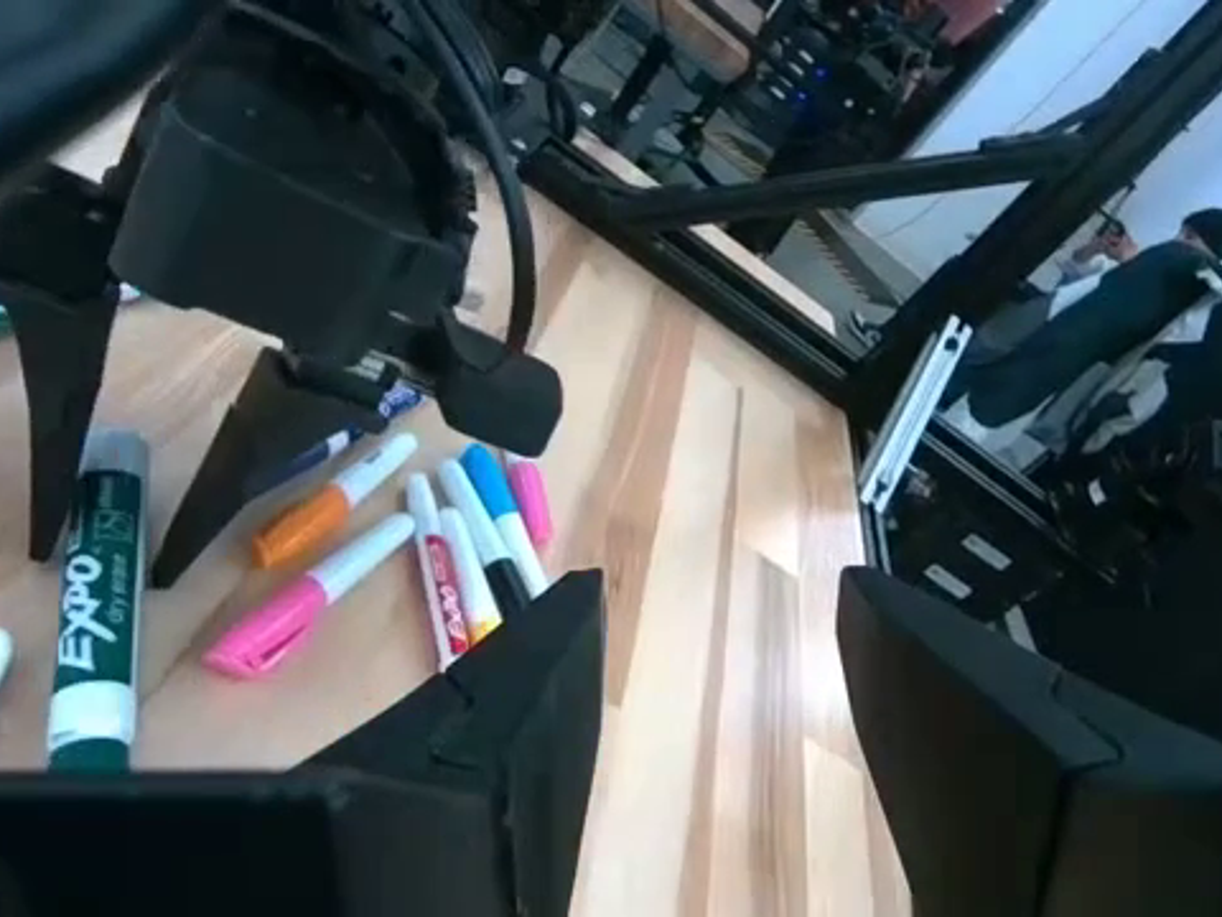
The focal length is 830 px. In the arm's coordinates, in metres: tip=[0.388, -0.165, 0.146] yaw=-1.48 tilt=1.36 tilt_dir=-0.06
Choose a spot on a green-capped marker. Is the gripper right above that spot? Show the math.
Green-capped marker: at (92, 701)
Going straight down, the gripper lands: below the image
Offset right in the image ≈ -0.075 m
Offset up in the image ≈ 0.044 m
Image right, in the arm's axes = (cos(yaw), sin(yaw)) = (cos(-1.48), sin(-1.48)) = (0.091, -0.996)
Image up, in the arm's axes = (-sin(yaw), cos(yaw)) = (0.996, 0.091)
Move = offset right × image right + offset up × image up = -0.075 × (0.091, -0.996) + 0.044 × (0.996, 0.091) = (0.037, 0.079) m
New position = tip + move = (0.388, -0.165) + (0.037, 0.079) = (0.425, -0.086) m
Distance to move = √(0.037² + 0.079²) = 0.087 m
Lined up (within 0.02 m)? 0.087 ≥ 0.02, so no
